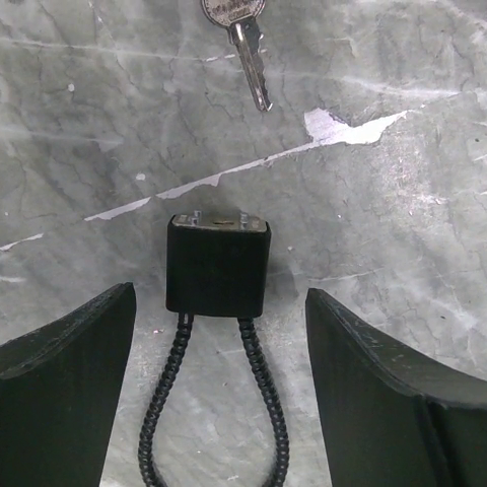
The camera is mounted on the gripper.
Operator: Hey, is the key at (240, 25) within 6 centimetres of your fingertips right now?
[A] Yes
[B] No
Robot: [B] No
